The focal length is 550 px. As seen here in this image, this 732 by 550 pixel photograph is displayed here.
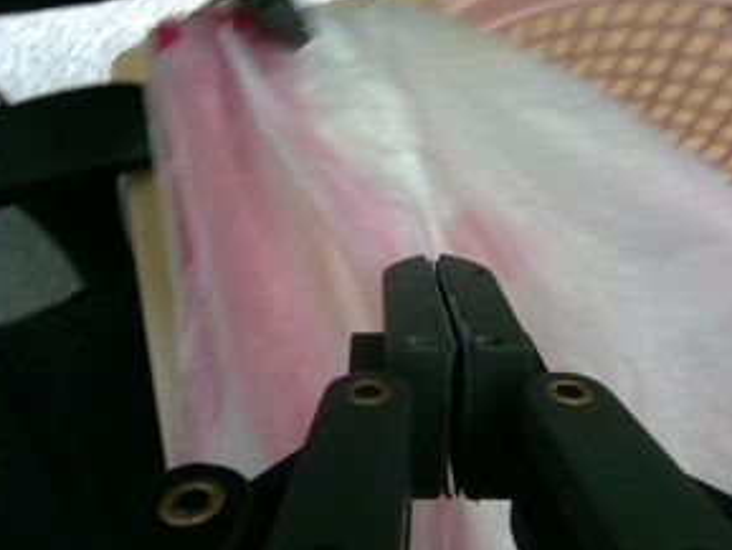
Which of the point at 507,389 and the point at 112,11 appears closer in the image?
the point at 507,389

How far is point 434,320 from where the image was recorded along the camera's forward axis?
89 millimetres

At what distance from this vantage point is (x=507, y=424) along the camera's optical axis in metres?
0.081

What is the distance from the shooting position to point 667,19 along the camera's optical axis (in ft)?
0.725

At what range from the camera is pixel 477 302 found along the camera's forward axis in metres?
0.092

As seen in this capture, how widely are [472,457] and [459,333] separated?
19mm

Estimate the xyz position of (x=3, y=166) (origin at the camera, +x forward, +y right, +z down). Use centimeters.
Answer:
(46.8, -30.4, -9.2)

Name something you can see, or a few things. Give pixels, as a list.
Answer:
- bag (558, 221)

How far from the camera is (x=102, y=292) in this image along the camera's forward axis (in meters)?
0.503

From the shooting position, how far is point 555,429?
0.210 feet

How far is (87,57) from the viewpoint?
137.4cm

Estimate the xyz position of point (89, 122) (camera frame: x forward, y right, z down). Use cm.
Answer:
(48.1, -23.8, -13.2)

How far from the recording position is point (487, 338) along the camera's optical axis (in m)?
0.081

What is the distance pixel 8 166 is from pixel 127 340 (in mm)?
183

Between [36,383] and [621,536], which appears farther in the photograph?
[36,383]

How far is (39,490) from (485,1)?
40.1cm

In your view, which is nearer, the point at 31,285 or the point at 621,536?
the point at 621,536

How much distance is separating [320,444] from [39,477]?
0.402 meters
